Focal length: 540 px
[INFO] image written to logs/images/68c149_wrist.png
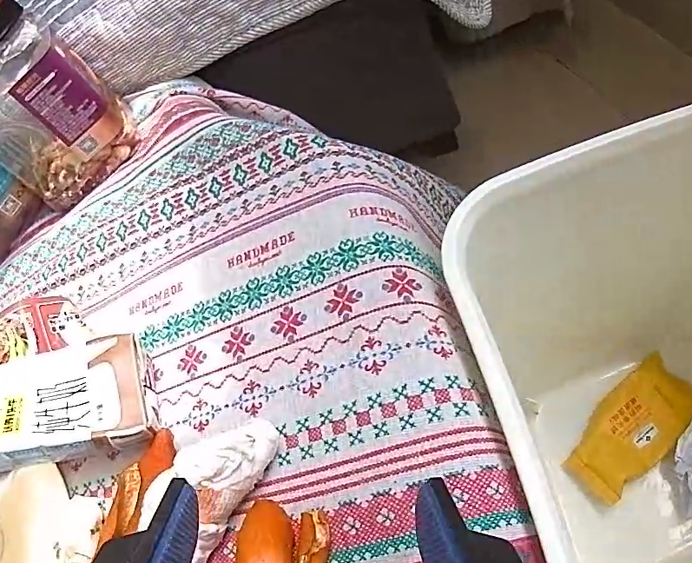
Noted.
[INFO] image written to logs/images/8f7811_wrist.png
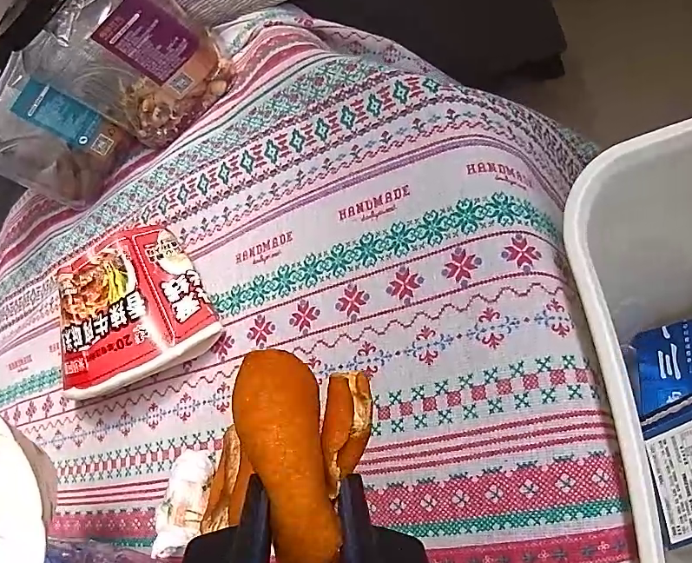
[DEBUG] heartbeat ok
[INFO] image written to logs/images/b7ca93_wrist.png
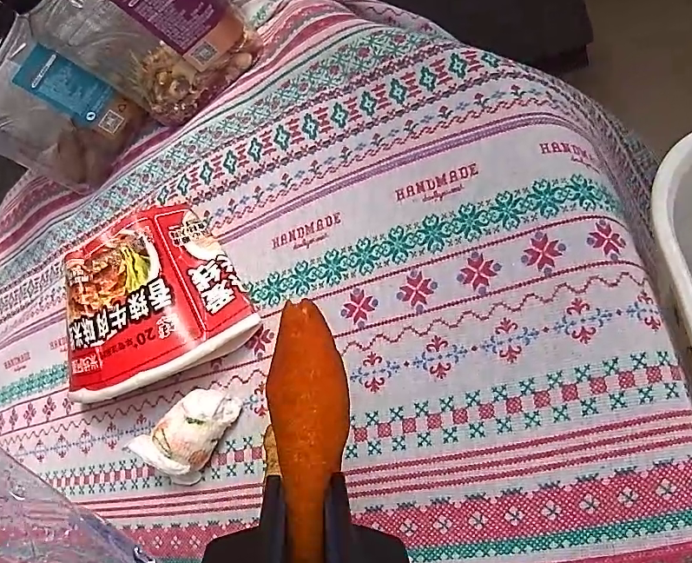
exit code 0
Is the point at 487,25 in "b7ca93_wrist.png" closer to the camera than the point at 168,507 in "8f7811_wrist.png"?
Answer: no
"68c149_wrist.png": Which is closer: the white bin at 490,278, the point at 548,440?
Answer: the white bin at 490,278
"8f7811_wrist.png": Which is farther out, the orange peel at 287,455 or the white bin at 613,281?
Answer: the white bin
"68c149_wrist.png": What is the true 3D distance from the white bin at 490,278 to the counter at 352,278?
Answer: 2.9 inches
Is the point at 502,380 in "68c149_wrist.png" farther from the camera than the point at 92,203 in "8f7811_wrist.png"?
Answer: no
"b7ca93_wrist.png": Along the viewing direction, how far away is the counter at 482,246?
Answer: 8.8 inches
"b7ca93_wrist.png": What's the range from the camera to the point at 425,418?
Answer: 8.3 inches
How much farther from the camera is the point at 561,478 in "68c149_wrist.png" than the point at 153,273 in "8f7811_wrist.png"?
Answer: 3.2 inches
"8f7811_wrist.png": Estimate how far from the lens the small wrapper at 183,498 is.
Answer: 9.6 inches
